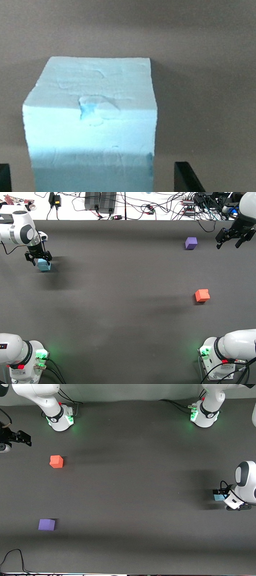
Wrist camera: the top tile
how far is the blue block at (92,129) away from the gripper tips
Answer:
It's 5.9 cm.
